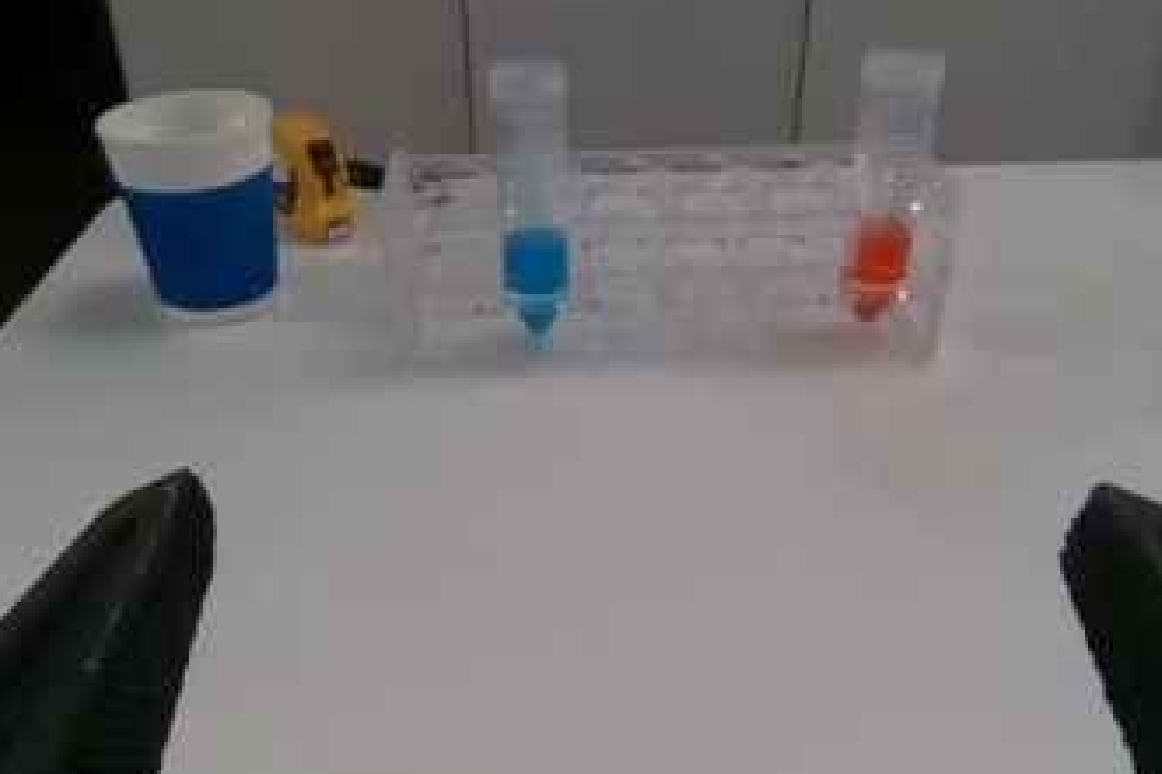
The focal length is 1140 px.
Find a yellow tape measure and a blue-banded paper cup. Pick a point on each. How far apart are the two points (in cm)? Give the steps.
Yellow tape measure: at (309, 159), depth ≈ 59.6 cm
Blue-banded paper cup: at (183, 138), depth ≈ 53.0 cm
Offset across the image ≈ 4.8 cm
Depth offset = 59.6 − 53.0 = 6.6 cm
Distance = √(offset across the image² + depth offset²) = √(4.8² + 6.6²) = 8.2 cm
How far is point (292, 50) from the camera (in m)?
1.23
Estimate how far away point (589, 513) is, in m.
0.41
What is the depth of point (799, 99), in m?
1.34
